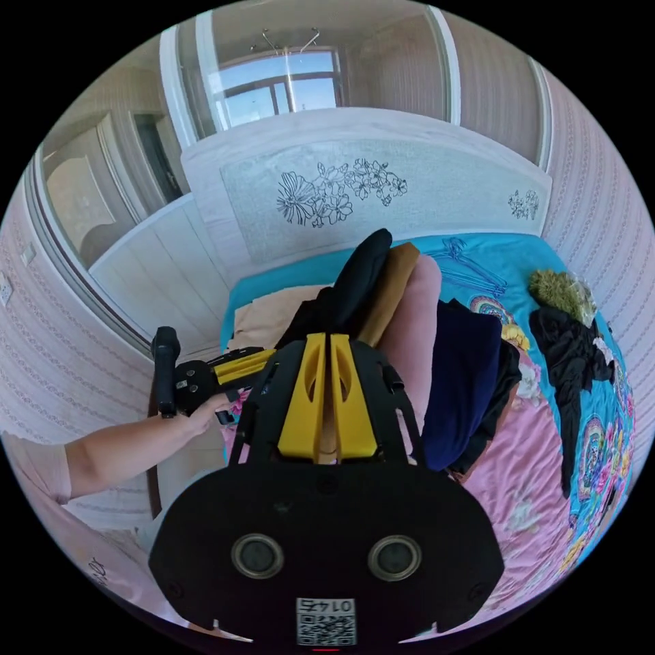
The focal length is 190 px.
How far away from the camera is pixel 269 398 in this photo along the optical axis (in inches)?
2.95

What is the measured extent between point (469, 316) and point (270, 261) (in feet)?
1.794

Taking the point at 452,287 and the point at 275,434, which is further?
the point at 452,287

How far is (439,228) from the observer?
56.6cm

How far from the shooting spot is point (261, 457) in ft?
0.179

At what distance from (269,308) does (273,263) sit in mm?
199

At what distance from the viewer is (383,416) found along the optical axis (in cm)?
6.8

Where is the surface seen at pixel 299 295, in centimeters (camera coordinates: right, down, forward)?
(-7.4, -9.5, 45.5)

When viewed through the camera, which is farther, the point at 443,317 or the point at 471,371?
the point at 443,317

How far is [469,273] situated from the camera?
50.5 cm

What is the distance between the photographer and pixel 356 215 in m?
0.498

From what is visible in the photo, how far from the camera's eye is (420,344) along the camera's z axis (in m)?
0.162

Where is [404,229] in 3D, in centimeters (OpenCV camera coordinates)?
(24.7, -34.6, 55.2)

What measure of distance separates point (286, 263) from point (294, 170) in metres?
0.274

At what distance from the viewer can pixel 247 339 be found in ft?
1.352

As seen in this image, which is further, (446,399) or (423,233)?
(423,233)

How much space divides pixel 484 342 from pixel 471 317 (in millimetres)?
40

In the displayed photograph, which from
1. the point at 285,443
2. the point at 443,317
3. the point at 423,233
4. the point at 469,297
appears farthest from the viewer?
the point at 423,233

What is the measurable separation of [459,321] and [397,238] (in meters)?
0.467

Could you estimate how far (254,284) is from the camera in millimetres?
542

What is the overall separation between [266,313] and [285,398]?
0.399m

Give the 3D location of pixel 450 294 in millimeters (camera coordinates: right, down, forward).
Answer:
(336, -111, 464)

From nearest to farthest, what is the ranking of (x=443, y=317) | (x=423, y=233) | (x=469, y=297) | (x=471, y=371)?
(x=471, y=371), (x=443, y=317), (x=469, y=297), (x=423, y=233)
